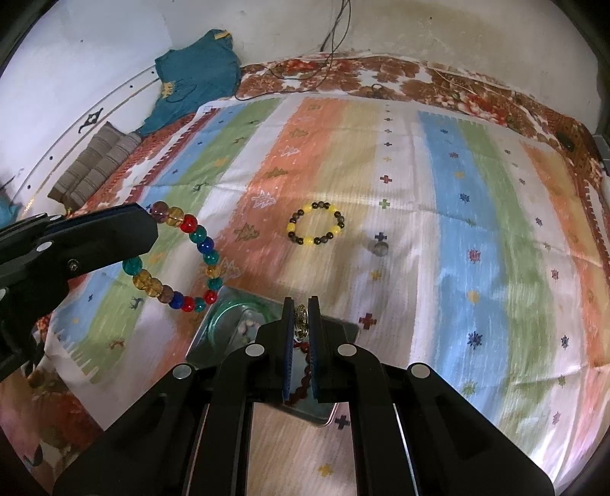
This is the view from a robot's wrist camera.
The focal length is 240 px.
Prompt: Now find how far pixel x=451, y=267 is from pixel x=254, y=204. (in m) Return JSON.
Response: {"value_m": 0.308}

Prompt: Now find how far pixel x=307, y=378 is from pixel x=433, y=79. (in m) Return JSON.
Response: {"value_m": 0.889}

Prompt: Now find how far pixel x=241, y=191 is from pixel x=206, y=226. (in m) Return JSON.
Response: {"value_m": 0.088}

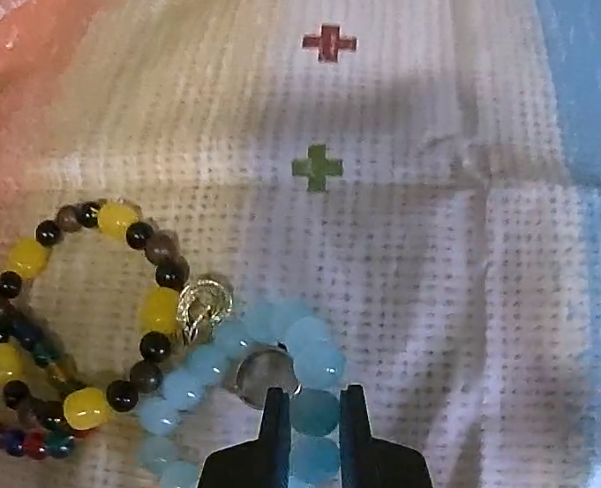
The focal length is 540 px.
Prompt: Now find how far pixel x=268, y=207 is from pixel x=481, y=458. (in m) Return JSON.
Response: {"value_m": 0.100}

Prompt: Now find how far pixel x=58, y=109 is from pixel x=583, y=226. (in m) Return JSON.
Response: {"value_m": 0.206}

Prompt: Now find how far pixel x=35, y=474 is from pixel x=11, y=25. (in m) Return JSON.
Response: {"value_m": 0.224}

